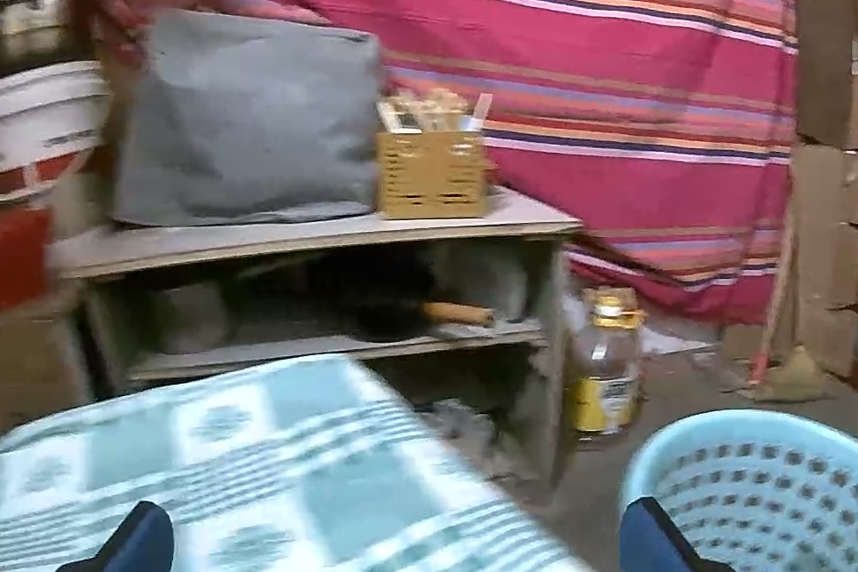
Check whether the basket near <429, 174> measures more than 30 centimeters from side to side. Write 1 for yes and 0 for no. 0
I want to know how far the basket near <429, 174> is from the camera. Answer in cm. Estimated at 77.5 centimeters.
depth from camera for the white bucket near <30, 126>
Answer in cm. 73.7 centimeters or so.
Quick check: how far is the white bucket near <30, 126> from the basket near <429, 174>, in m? roughly 0.694 meters
